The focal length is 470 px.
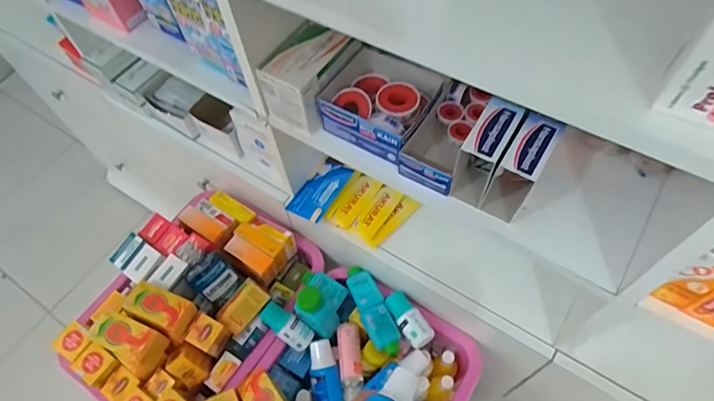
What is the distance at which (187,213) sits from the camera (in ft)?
2.961

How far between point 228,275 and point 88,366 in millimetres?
245

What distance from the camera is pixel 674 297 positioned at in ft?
1.523

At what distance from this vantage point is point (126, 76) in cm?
89.4

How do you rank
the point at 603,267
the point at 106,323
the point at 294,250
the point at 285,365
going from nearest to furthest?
1. the point at 603,267
2. the point at 106,323
3. the point at 285,365
4. the point at 294,250

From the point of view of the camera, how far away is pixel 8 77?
6.337 ft

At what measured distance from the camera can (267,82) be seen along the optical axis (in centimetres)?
58.0

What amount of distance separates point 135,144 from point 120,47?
0.573 m

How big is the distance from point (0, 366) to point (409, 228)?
1.325m

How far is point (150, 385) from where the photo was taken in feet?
2.405

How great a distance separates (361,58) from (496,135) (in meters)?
0.236

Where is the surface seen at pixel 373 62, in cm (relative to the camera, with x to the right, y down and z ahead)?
(2.3, -18.9, 63.9)

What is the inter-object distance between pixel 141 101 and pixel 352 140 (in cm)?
52.1

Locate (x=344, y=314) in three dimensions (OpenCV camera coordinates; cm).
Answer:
(-2.1, 19.7, 80.9)

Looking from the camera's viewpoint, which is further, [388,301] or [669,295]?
[388,301]

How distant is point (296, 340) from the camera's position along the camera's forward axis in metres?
0.765

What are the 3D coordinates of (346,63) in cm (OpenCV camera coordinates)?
(-1.3, -17.5, 59.5)

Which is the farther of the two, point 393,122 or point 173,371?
point 173,371

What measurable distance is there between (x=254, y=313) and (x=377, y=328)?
0.678 ft

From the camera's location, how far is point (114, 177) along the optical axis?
1557mm

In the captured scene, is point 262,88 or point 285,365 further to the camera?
point 285,365

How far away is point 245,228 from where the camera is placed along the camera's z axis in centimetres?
86.3

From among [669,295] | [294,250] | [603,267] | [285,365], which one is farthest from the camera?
[294,250]
